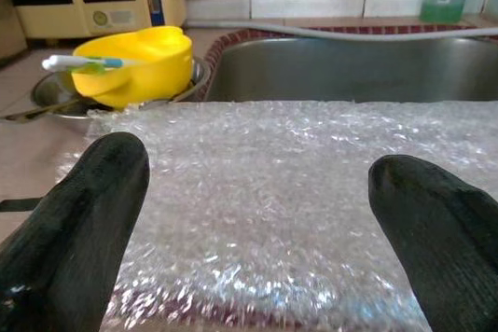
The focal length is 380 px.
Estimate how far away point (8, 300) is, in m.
0.05
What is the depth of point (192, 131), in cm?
25.9
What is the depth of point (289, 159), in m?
0.23
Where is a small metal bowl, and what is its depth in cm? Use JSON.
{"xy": [54, 89], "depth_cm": 35.8}
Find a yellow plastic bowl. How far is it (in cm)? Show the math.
Position in the image: (135, 82)
Edges: (73, 80), (191, 57)
Span in the image = sqrt((191 - 73)^2 + (80 - 57)^2) = 120 px
Physical span ≈ 10.6 cm
Distance = focal length * physical span / span in the image = 380 * 10.6 / 120 = 33.6 cm
